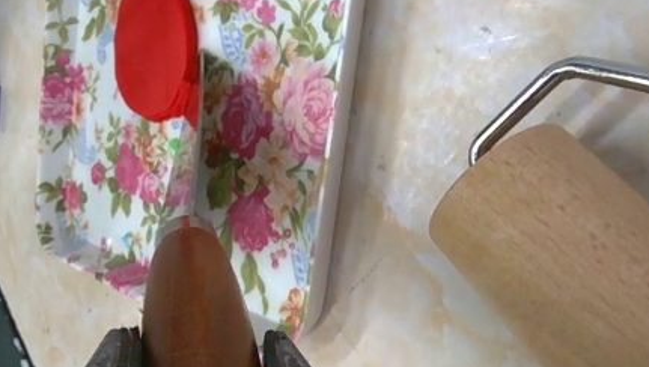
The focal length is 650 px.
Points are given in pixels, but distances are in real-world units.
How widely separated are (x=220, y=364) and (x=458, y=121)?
11.3cm

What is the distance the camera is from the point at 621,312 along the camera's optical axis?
132 mm

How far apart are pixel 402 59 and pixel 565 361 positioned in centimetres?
10.9

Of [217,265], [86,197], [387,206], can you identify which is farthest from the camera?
[86,197]

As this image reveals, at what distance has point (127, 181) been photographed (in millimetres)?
314

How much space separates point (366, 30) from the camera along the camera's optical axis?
22.3 cm

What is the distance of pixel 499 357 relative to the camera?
189mm

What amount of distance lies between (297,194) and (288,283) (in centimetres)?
3.3

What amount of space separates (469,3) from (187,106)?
0.13 m

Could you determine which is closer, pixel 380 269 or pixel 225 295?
pixel 225 295

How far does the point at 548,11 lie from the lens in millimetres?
185

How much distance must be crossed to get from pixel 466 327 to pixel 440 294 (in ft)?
0.04

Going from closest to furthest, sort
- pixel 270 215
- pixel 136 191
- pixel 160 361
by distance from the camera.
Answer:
pixel 160 361 → pixel 270 215 → pixel 136 191

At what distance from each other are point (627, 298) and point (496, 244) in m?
0.03

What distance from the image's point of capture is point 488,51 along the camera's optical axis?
0.640 feet

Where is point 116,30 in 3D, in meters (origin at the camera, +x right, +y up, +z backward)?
(-0.099, 0.073, -0.308)

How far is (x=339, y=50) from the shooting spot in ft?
0.69

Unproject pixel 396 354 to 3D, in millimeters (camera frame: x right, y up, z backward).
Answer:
(23, -55, -211)

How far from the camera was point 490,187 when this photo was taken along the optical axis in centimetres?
15.1

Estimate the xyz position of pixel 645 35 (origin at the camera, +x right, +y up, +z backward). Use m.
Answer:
(0.074, 0.034, -0.169)

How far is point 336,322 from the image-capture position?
228 millimetres

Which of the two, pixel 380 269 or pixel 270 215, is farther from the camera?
pixel 270 215

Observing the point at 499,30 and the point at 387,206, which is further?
the point at 387,206
